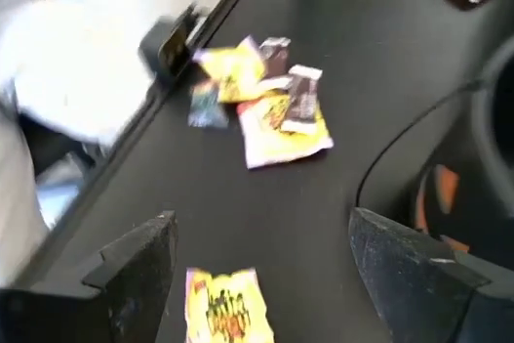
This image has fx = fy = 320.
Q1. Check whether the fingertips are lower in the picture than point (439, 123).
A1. Yes.

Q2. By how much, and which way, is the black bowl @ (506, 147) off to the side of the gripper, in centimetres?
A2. Right 21 cm.

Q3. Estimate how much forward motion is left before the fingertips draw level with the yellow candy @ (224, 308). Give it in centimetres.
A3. 9 cm.

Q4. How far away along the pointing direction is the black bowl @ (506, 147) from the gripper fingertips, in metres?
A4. 0.15 m.

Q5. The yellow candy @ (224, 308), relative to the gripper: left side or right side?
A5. Left.

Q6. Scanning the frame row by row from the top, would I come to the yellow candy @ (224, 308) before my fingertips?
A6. No.

